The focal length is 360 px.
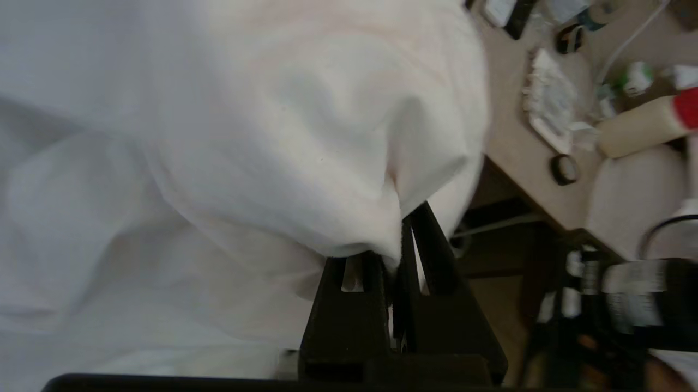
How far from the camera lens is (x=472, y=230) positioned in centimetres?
95.1

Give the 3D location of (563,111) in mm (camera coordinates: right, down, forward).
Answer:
(402, -168, 660)

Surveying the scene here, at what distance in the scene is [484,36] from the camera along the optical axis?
0.638m

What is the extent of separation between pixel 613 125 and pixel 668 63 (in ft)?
0.625

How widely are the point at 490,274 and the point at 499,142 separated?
448 millimetres

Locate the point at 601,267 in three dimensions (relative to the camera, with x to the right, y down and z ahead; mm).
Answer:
(277, 72, 384)

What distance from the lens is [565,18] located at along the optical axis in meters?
0.713

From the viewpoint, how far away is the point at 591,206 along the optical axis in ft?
2.173

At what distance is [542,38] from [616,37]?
0.168m

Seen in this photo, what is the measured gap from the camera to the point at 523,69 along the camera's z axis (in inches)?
26.37

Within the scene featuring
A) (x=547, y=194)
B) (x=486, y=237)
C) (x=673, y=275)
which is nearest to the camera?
(x=673, y=275)

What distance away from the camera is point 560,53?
2.436ft

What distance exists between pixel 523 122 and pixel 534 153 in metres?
0.060

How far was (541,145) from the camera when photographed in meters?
0.632

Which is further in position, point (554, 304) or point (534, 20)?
point (534, 20)

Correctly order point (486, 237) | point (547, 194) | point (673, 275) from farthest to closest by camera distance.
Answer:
point (486, 237) > point (547, 194) > point (673, 275)

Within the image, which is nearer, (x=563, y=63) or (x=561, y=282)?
(x=561, y=282)

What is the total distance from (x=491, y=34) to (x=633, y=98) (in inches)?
14.77

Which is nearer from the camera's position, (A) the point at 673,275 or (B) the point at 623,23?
(A) the point at 673,275

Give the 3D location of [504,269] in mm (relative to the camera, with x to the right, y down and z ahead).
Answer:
(386, 172, 881)

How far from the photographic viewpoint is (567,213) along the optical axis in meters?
0.619

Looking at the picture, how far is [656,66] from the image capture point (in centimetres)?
73.9

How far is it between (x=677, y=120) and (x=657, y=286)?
47.1cm
